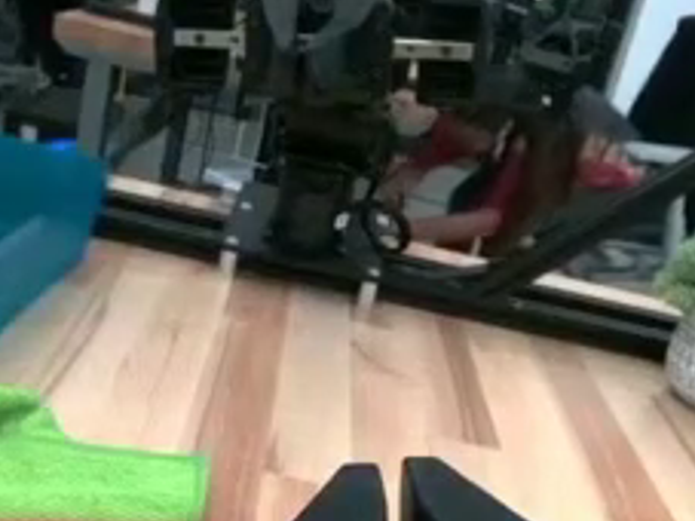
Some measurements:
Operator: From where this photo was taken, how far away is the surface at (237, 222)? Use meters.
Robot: about 0.771 m
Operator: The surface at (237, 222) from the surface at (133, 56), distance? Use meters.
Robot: about 1.315 m
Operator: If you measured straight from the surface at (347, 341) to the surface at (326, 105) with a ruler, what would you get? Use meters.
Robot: about 0.173 m
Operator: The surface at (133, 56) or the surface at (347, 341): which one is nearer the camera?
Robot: the surface at (347, 341)
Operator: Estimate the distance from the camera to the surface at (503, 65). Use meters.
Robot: about 0.597 m
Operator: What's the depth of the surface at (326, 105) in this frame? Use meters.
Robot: about 0.717 m
